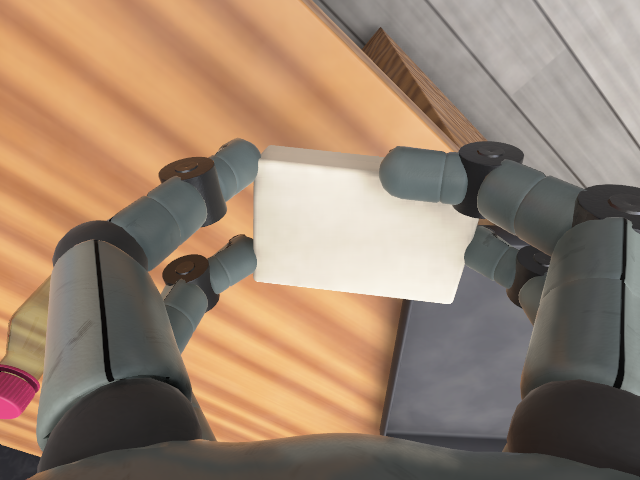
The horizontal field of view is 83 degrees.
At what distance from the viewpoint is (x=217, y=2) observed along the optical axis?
0.18m

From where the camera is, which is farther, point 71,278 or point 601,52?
point 601,52

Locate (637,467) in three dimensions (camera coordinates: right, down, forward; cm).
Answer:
(3.1, 2.2, 3.5)

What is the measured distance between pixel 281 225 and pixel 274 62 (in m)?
0.11

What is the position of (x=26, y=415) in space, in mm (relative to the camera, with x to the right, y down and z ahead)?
(-374, 224, 457)

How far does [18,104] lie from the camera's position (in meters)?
0.21

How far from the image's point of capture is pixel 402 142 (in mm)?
216

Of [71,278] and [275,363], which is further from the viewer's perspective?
[275,363]

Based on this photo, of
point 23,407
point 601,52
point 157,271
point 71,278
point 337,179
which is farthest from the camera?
point 601,52

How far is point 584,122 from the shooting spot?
929mm

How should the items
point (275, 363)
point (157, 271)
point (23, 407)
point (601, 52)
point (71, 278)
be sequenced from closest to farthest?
1. point (71, 278)
2. point (23, 407)
3. point (157, 271)
4. point (275, 363)
5. point (601, 52)

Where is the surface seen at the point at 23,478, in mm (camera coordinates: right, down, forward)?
(-713, 573, 862)

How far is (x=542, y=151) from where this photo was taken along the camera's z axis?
98.1 centimetres

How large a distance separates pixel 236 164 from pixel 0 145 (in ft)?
0.72

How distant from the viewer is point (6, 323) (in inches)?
13.56

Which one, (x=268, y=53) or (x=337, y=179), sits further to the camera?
(x=268, y=53)

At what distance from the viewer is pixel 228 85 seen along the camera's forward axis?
20.2cm

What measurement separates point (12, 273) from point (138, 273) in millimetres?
323

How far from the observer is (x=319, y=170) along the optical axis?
0.12 meters

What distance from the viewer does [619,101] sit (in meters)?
0.89

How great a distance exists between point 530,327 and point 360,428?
237 mm

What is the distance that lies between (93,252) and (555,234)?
0.313 feet

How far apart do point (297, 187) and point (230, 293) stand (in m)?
0.20
